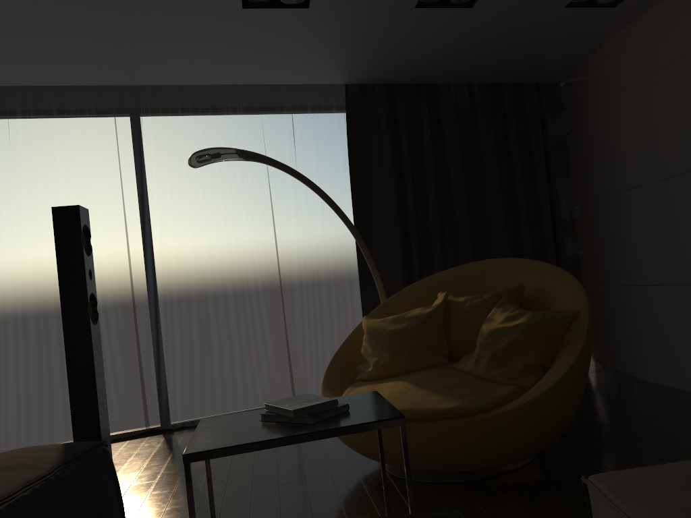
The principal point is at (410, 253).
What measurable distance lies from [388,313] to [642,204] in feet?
6.42

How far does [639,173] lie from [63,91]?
424cm

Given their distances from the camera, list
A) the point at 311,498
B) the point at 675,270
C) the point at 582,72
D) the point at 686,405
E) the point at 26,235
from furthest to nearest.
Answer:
the point at 582,72 > the point at 26,235 > the point at 675,270 > the point at 686,405 > the point at 311,498

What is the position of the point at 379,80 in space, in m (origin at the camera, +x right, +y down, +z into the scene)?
(-0.24, -1.35, 4.63)

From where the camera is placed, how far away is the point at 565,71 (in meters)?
4.93

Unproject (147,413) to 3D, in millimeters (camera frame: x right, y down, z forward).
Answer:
(-1973, 1199, 4444)

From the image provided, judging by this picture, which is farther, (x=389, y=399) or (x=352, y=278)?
(x=352, y=278)

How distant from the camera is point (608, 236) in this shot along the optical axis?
185 inches

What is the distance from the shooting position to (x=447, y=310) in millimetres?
3304

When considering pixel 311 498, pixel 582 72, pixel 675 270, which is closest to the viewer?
pixel 311 498

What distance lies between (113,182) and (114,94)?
26.8 inches

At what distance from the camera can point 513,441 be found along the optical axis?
247 centimetres

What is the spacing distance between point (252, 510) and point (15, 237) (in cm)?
294

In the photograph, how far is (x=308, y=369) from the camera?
4.85 meters

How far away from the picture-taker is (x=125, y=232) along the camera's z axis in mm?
4477

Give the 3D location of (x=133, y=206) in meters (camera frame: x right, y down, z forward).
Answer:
(-2.11, -0.35, 4.51)

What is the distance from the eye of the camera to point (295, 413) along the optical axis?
5.69 ft

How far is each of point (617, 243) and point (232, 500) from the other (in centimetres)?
324

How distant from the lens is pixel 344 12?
3.40 m

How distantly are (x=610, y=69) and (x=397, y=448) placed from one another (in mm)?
3174

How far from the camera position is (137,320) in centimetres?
446

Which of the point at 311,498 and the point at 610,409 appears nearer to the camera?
the point at 311,498
